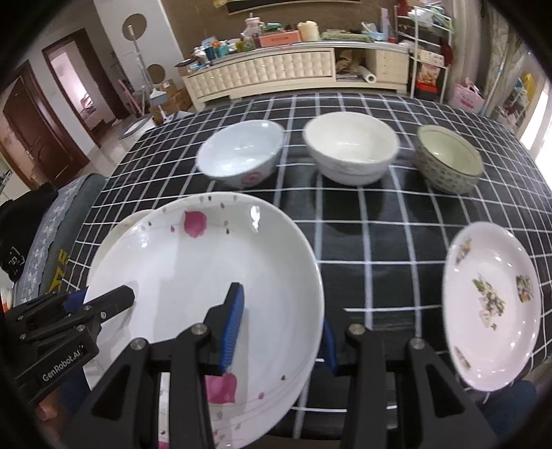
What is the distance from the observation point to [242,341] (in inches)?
4.47

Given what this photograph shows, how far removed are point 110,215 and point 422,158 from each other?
20.03 inches

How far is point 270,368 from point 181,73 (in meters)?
1.81

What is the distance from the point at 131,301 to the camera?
0.421ft

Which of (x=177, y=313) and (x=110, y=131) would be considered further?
(x=110, y=131)

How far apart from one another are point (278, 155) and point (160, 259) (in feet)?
0.53

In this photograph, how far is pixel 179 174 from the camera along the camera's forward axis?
0.32 m

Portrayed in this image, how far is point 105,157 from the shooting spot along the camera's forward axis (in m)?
1.66

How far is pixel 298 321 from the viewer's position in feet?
0.34

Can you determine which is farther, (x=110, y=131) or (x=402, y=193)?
(x=110, y=131)

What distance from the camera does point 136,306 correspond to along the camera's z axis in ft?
0.44

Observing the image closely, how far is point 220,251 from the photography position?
150 mm

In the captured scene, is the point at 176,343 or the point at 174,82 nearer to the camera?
the point at 176,343

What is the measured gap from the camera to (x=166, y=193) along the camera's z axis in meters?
0.30

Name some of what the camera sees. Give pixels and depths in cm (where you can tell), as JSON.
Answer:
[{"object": "patterned bowl", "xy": [448, 159], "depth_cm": 21.3}, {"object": "pale blue bowl", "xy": [241, 152], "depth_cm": 27.5}, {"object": "plain white plate", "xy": [120, 224], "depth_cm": 23.6}, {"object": "cream bowl", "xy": [350, 148], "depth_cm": 25.0}, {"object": "small floral plate", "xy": [493, 304]}]

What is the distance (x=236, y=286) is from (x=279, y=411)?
68mm

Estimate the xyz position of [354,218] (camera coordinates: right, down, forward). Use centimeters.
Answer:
(8.4, -1.7, 21.5)

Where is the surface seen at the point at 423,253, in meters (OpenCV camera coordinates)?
(0.152, 0.019, 0.178)
